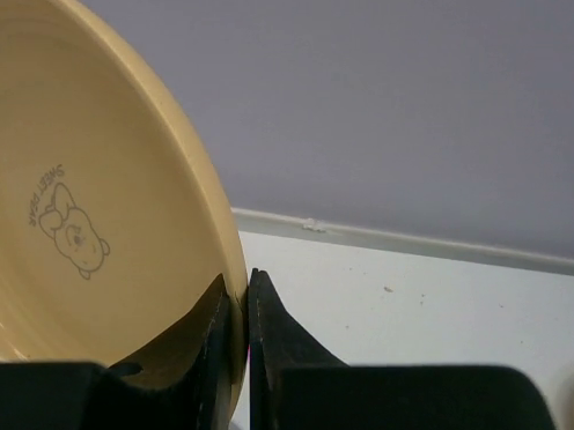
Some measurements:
- the surface at (162, 104)/the surface at (434, 148) closer to camera: The surface at (162, 104).
- camera range to the plate at pixel (49, 197): 18.2 cm.
- range the plate at pixel (49, 197) to the surface at (444, 81): 35.4 cm.
- the surface at (383, 350) / the surface at (87, 253) distance: 33.0 cm.
- measured depth of the surface at (182, 346): 8.4 cm.
- measured depth of the surface at (118, 44): 11.4 cm.
- the surface at (383, 350) distance from viewpoint: 44.0 cm.
